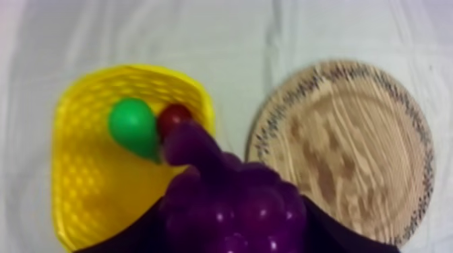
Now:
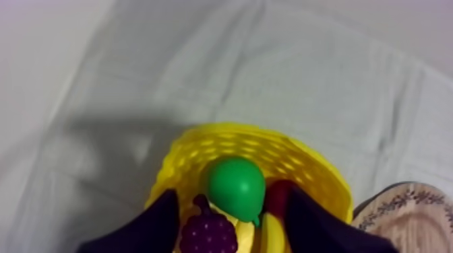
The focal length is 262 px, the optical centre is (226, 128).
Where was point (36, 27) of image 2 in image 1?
out of view
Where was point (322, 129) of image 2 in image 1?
[199, 48]
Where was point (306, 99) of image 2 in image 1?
[177, 29]
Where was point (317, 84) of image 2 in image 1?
[186, 12]
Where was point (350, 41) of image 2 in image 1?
out of view
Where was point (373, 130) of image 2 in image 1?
[256, 30]
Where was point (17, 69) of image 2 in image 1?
out of view
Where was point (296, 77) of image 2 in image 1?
[165, 15]
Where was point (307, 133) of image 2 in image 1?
[186, 57]
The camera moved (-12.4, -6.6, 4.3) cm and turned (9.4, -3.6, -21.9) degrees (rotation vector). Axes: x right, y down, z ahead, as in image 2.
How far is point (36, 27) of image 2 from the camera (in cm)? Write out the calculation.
Match in image 1: out of view, so can't triangulate
Depth ≈ 28.5 cm
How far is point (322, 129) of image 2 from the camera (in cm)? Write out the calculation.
Match in image 1: (199, 48)
Lens distortion: too large to triangulate
Depth ≈ 37.8 cm
